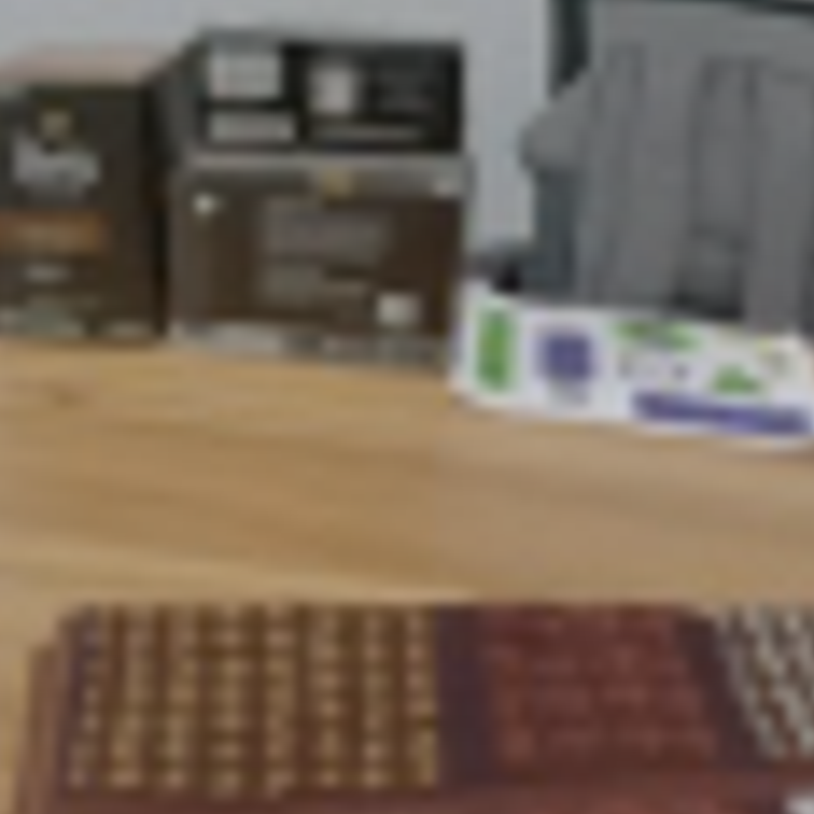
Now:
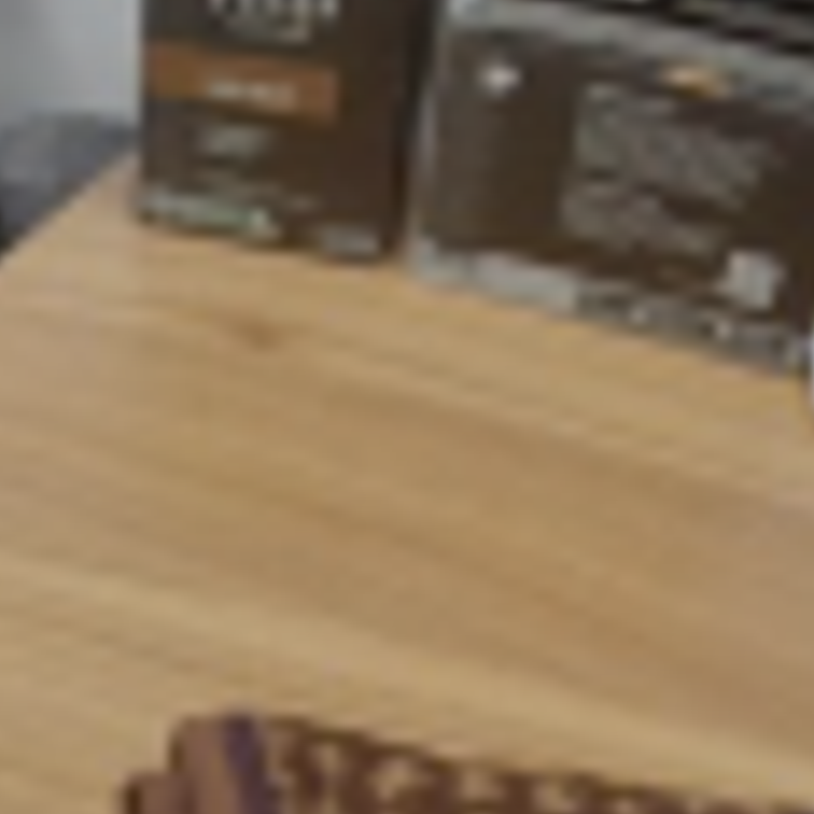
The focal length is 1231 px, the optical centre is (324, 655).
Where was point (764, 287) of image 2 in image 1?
[408, 314]
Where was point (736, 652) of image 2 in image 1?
[359, 535]
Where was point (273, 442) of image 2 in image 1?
[73, 456]
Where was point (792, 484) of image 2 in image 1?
[425, 439]
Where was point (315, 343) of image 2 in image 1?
[105, 397]
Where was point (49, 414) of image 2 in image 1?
out of view
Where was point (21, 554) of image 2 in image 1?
out of view
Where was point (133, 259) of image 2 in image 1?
out of view
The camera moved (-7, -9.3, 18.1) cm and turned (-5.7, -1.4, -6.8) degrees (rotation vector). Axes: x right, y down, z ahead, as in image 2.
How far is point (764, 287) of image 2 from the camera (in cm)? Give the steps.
Same point in image 1: (408, 314)
Lens distortion: too large to triangulate
Estimated depth ≈ 38.1 cm
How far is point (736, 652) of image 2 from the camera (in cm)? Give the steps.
Same point in image 1: (359, 535)
Lens distortion: too large to triangulate
Estimated depth ≈ 29.9 cm
